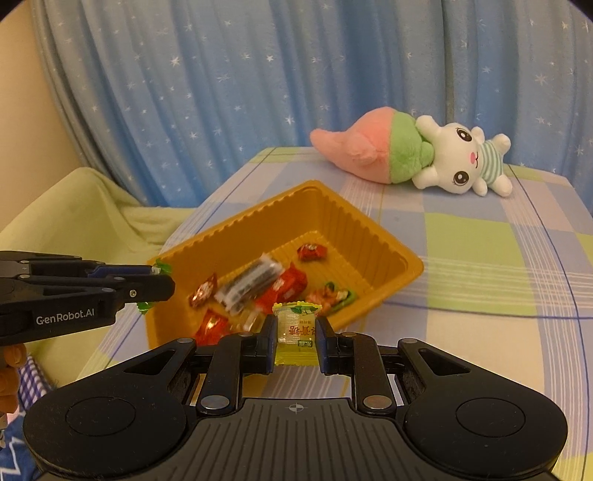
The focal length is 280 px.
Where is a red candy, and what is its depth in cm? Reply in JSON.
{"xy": [307, 251], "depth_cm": 35.3}
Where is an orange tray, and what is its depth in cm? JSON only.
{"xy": [367, 261], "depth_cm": 31.0}
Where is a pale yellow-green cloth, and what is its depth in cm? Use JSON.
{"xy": [87, 218], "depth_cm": 92.7}
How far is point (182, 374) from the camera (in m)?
0.072
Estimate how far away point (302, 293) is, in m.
0.323
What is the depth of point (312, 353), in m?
0.132
